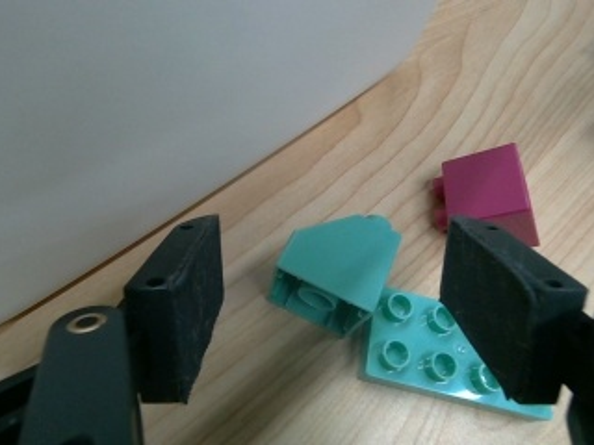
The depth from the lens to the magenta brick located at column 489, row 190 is 15.3 cm.
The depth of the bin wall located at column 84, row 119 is 8.0 cm.
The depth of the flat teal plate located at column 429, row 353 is 13.4 cm.
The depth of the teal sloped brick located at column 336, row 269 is 11.9 cm.
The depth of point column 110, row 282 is 13.6 cm.
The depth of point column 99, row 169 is 9.5 cm.
